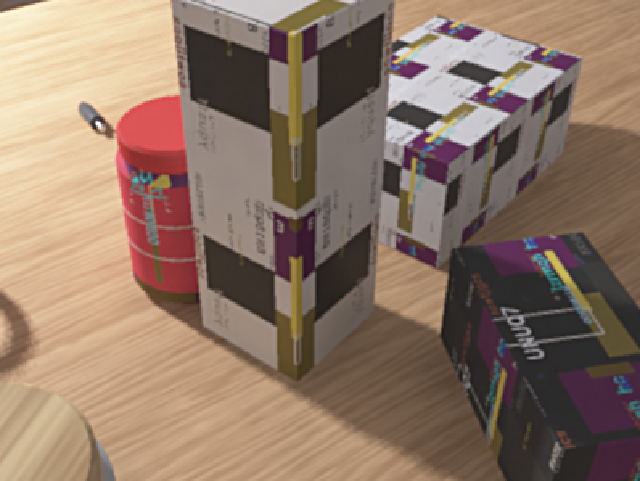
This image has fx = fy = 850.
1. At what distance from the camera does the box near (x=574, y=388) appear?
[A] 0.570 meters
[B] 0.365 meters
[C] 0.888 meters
[B] 0.365 meters
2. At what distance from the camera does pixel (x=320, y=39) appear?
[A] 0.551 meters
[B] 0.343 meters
[B] 0.343 meters
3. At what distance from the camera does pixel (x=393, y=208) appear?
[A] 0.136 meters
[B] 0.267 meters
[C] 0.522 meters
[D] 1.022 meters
[C] 0.522 meters
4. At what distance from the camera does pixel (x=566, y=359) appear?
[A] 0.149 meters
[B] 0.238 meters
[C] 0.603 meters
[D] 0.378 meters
[D] 0.378 meters
